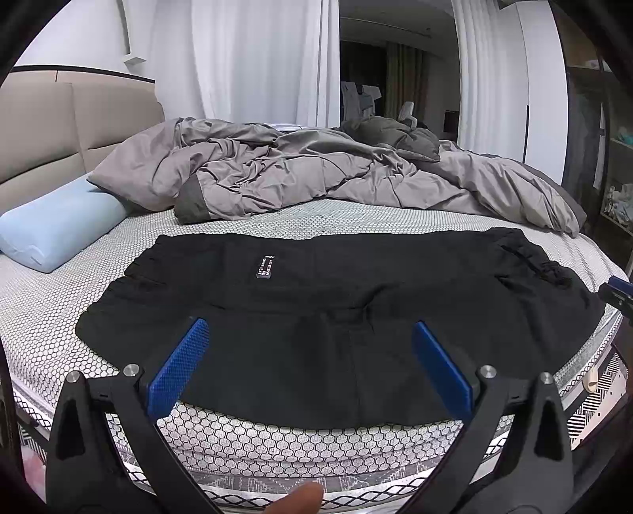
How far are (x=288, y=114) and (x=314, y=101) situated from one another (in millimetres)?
223

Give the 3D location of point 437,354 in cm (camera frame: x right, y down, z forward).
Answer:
(5.4, 4.4, 8.6)

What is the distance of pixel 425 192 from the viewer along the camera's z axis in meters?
0.766

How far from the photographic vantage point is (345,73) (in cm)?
308.6

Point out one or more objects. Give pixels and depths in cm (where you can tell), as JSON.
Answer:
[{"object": "rumpled grey duvet", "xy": [317, 178], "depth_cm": 81.2}, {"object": "bed", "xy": [277, 435]}, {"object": "beige padded headboard", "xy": [59, 131]}, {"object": "small white label", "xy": [266, 267]}, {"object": "pale blue bolster pillow", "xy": [55, 229]}]

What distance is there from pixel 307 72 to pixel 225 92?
0.625 m

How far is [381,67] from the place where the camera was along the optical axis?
3144 millimetres

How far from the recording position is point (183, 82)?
1.313 meters

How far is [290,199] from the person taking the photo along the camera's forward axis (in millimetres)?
785

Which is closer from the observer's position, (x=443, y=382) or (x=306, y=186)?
(x=443, y=382)

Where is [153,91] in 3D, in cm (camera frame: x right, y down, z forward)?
(-121.9, -123.4, 126.3)

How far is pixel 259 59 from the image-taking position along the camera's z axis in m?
1.352

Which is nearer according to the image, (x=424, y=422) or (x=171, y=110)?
(x=424, y=422)

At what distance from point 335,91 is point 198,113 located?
3.352 ft

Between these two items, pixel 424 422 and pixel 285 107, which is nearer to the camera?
pixel 424 422

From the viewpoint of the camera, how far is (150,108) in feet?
4.103

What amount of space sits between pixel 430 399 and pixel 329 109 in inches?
70.05

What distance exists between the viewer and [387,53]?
2886 millimetres
